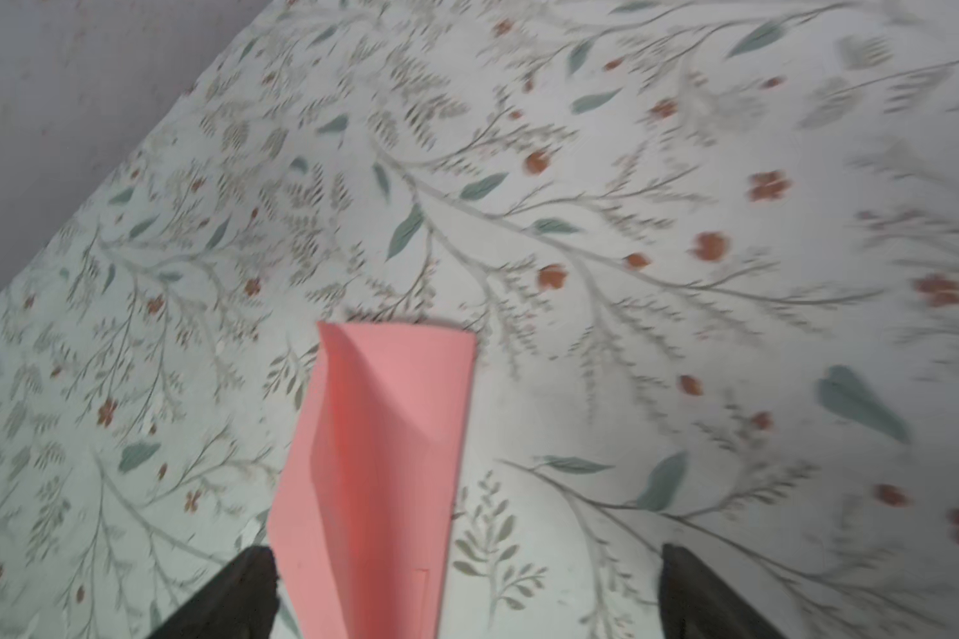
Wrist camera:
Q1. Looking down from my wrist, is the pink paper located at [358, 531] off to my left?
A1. yes

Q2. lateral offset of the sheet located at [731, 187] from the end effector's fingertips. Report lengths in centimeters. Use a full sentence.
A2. The lateral offset of the sheet located at [731, 187] from the gripper fingertips is 13.1 cm to the right.

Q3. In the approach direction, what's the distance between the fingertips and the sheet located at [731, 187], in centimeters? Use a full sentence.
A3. In the pointing direction, the distance still to close between the jaws and the sheet located at [731, 187] is 15.4 cm.

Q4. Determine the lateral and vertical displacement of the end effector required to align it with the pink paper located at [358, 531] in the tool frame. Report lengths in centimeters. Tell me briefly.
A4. Move 5.0 cm to the left and 8.4 cm down.

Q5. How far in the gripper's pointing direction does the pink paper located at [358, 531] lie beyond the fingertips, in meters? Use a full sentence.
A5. Along where the gripper points, the separation between its tips and the pink paper located at [358, 531] is 0.079 m.

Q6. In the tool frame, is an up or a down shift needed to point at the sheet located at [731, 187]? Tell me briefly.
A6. It's up in the gripper's frame.

